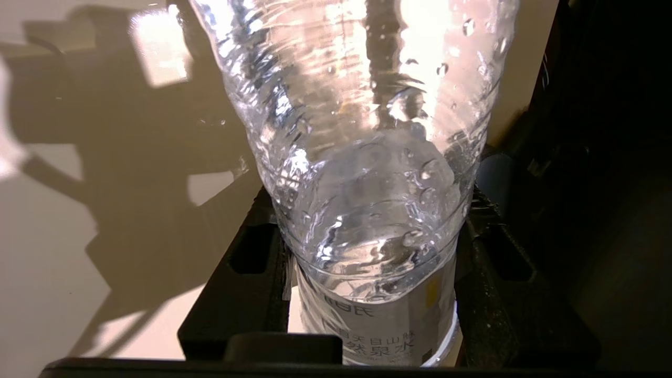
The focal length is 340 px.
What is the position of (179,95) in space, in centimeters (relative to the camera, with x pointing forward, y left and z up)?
(9.6, 4.5, 2.7)

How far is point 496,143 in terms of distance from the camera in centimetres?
20.1

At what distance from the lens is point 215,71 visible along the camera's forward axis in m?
0.10

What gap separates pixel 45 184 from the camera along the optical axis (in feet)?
0.29

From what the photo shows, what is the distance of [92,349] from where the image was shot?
128 mm

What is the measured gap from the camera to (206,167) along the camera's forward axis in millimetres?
112

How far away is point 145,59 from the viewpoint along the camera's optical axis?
8.7cm

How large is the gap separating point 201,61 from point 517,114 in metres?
0.18

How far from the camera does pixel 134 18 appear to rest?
8.1cm

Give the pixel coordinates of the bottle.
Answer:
[368,158]

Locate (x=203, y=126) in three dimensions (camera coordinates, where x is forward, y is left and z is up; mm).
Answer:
(104, 42, 20)

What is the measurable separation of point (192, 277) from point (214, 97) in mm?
76

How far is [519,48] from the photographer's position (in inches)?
6.58

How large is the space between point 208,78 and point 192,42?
1.0 cm
